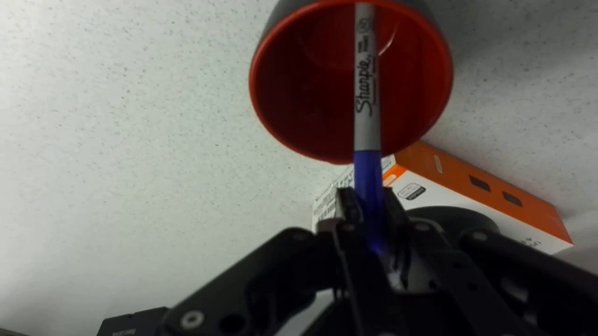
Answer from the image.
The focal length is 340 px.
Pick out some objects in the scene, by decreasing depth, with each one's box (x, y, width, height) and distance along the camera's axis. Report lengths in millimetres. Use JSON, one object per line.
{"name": "orange and white box", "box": [313, 141, 260, 113], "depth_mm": 249}
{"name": "red mug", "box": [249, 0, 204, 164], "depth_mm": 210}

